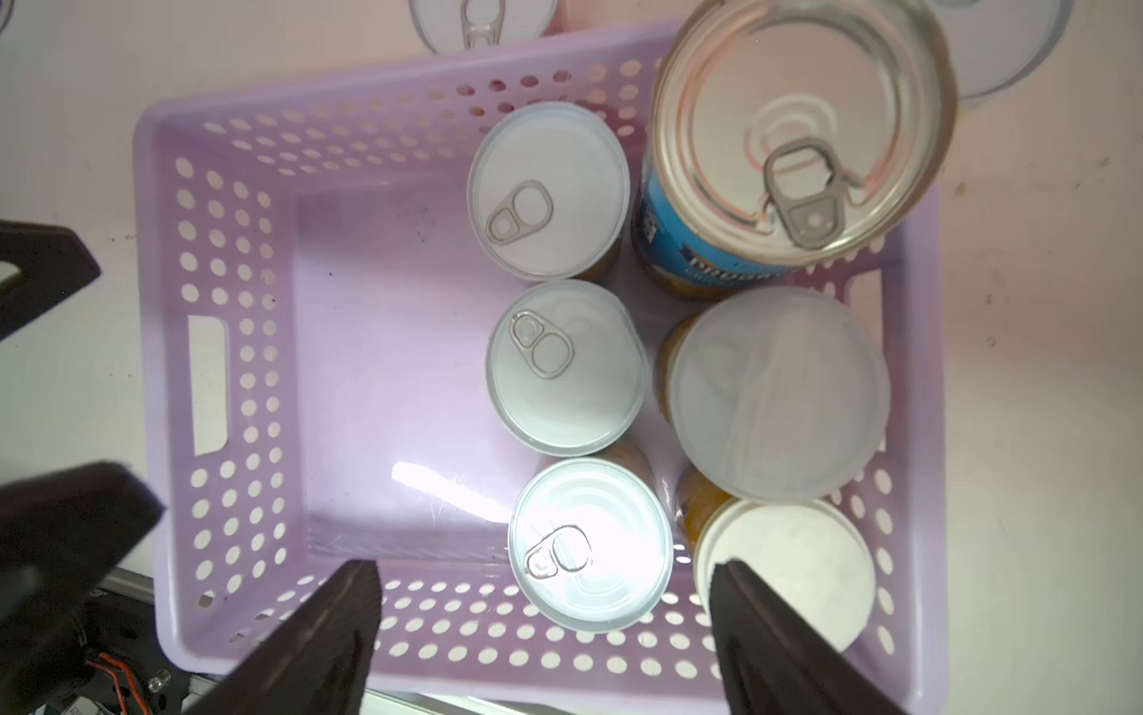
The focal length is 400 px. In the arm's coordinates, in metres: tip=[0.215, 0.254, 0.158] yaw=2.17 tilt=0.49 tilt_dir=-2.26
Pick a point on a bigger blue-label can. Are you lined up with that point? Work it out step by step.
Bigger blue-label can: pixel (799, 129)
Going straight down, the gripper lands at: (583, 475)
Gap right in the picture ≈ 0.071 m
Gap up in the picture ≈ 0.118 m
Picture right, in the arm's axes = (cos(yaw), sin(yaw)) = (cos(2.17), sin(2.17)) = (-0.564, 0.826)
Picture up, in the arm's axes = (-sin(yaw), cos(yaw)) = (-0.826, -0.564)
Move = gap right · picture right + gap up · picture up = 0.071 · (-0.564, 0.826) + 0.118 · (-0.826, -0.564) = (-0.138, -0.008) m
New position = tip + move = (0.215, 0.254) + (-0.138, -0.008) = (0.077, 0.246) m
Distance to move = √((-0.138)² + (-0.008)²) = 0.138 m
Lined up (within 0.02 m)? 0.138 ≥ 0.02, so no
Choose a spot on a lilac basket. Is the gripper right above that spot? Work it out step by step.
Lilac basket: pixel (221, 204)
Going straight down, the gripper lands at: (583, 475)
Gap right in the picture ≈ -0.208 m
Gap up in the picture ≈ 0.131 m
Picture right, in the arm's axes = (cos(yaw), sin(yaw)) = (cos(2.17), sin(2.17)) = (-0.564, 0.826)
Picture up, in the arm's axes = (-sin(yaw), cos(yaw)) = (-0.826, -0.564)
Move = gap right · picture right + gap up · picture up = -0.208 · (-0.564, 0.826) + 0.131 · (-0.826, -0.564) = (0.009, -0.246) m
New position = tip + move = (0.215, 0.254) + (0.009, -0.246) = (0.224, 0.008) m
Distance to move = √(0.009² + (-0.246)²) = 0.246 m
Lined up (within 0.02 m)? 0.246 ≥ 0.02, so no
